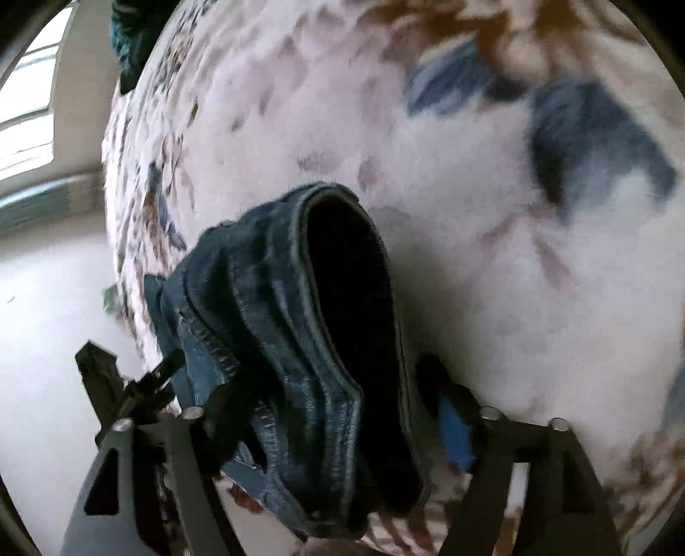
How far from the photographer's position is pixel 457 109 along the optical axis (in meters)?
0.074

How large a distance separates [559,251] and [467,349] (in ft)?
0.172

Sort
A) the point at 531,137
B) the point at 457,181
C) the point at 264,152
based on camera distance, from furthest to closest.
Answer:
the point at 264,152
the point at 457,181
the point at 531,137

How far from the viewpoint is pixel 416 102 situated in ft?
0.272

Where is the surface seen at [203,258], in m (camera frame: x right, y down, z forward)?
(-0.054, -0.013, 0.094)

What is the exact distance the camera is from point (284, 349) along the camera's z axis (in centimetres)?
8.3

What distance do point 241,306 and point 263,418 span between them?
0.174 ft

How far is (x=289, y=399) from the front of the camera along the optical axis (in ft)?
0.303

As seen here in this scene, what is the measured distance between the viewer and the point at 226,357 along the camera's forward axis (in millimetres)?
103

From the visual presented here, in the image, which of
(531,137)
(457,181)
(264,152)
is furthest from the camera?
(264,152)

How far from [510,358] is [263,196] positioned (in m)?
0.156

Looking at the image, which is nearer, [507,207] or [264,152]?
[507,207]

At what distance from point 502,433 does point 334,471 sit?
6.0cm

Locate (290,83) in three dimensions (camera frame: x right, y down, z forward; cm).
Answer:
(-2.9, -12.2, 11.8)

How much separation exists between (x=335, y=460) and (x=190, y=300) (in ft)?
0.280

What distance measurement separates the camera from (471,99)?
0.226 feet

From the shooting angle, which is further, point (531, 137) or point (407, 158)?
point (407, 158)

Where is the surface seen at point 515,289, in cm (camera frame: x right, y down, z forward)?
(6.1, -0.1, 7.9)

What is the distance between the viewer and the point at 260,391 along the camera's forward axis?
97mm

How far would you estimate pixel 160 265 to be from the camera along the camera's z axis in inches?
13.56

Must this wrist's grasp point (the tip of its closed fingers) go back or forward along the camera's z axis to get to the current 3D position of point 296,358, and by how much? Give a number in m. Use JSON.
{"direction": "back", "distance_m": 0.047}

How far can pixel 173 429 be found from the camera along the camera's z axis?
0.060m

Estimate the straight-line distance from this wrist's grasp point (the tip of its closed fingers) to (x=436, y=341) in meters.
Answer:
0.049

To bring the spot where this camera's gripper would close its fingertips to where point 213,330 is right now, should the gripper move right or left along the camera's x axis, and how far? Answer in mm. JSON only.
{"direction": "left", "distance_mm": 54}

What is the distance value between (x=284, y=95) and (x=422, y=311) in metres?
0.143

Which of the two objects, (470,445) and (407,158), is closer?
(470,445)

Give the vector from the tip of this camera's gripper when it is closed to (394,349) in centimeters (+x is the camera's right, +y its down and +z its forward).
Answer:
(1.8, -1.6, -3.7)
